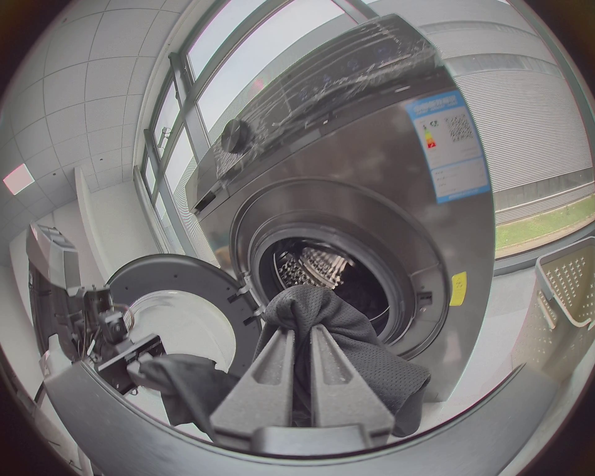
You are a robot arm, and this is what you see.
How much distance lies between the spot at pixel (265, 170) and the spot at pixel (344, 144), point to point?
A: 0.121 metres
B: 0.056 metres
A

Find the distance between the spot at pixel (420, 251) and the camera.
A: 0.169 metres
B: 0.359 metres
A

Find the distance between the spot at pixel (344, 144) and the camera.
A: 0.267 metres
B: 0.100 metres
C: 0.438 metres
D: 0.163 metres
D

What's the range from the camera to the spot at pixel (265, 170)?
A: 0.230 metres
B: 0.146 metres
A

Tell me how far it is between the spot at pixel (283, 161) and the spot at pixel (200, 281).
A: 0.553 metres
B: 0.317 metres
B

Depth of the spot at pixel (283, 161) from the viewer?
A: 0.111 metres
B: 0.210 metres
B

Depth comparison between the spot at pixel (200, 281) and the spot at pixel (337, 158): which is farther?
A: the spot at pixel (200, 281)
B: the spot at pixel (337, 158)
A

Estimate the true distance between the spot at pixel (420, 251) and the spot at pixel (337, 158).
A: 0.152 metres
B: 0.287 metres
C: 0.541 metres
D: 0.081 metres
A

